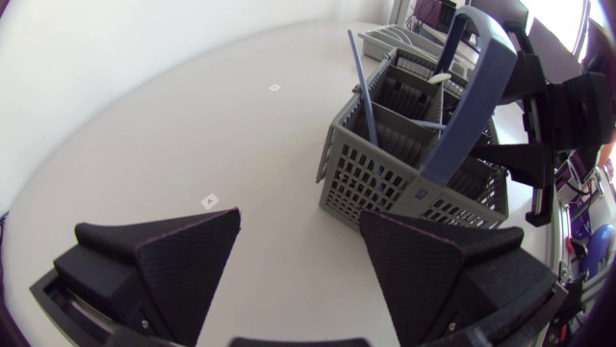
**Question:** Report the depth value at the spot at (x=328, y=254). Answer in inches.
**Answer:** 8 in

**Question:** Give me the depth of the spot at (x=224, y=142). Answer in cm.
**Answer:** 29 cm

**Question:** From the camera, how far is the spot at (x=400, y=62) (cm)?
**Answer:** 27 cm

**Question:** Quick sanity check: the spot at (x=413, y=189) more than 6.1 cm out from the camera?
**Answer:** Yes

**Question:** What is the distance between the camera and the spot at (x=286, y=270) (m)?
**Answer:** 0.19 m

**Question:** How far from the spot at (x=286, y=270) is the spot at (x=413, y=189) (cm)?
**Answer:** 14 cm

